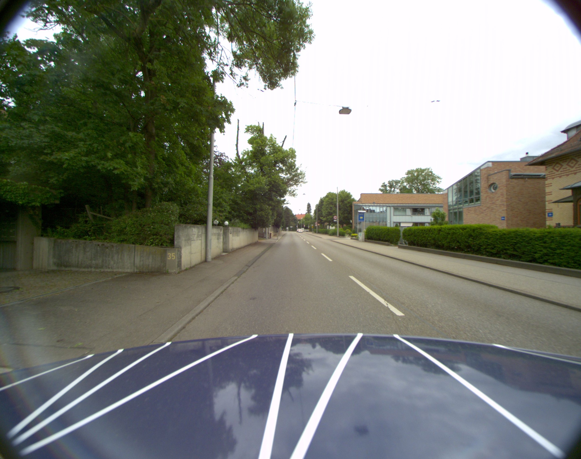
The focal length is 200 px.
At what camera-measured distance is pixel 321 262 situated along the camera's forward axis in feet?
32.2

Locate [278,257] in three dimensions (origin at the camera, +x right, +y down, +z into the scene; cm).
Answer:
(-82, 155, 1238)

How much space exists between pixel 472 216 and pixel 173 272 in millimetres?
27516

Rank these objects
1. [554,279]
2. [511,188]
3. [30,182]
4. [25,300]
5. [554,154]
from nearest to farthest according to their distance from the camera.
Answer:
[25,300], [554,279], [30,182], [554,154], [511,188]

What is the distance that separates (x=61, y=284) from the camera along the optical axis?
18.8 feet

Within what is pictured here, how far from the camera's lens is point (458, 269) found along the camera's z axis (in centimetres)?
806

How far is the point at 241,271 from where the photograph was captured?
8258mm

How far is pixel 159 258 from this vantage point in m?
6.59

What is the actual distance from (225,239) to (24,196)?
302 inches

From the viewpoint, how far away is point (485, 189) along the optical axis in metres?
20.1

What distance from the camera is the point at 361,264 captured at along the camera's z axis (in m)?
9.25

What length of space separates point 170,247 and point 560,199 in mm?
24588

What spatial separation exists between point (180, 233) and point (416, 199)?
5105 centimetres

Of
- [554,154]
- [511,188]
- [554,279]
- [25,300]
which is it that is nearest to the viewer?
[25,300]

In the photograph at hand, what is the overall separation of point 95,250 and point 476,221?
1153 inches

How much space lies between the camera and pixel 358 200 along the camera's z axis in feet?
164

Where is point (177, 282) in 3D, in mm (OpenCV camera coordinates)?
(-3479, 1539, 6231)

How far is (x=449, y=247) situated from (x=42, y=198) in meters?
17.7

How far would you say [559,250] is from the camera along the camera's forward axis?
675 cm

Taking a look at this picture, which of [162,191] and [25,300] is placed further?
[162,191]

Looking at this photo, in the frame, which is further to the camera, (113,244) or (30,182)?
(30,182)

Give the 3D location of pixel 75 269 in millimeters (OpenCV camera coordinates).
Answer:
(-7168, 1248, 6769)
